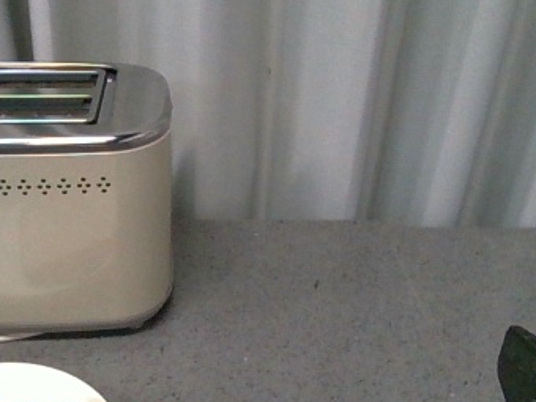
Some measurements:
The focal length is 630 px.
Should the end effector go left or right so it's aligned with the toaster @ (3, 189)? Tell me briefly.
Left for the toaster @ (3, 189).
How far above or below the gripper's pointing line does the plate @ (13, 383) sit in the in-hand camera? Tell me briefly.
Estimate: 26.9 centimeters down.
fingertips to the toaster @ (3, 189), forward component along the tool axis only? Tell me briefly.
Roughly 29.7 centimeters.
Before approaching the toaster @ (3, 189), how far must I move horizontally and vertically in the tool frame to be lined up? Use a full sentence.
It's 12.7 centimeters left and 13.7 centimeters down in the gripper's frame.
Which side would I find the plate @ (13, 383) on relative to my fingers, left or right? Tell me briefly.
I'm going with left.
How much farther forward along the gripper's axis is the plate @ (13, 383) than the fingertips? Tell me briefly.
Estimated 24.8 centimeters.
